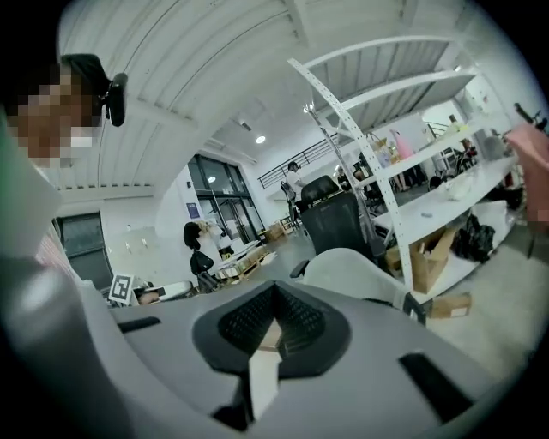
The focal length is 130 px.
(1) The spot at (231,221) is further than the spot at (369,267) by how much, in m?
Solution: ~4.38 meters
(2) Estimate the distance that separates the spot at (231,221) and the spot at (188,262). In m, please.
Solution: ~2.50 meters
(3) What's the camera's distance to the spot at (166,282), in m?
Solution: ~1.86 meters
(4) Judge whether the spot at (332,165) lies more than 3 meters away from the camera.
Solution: yes
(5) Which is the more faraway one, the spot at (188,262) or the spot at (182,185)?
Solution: the spot at (182,185)
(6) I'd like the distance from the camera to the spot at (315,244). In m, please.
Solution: ~1.11 meters
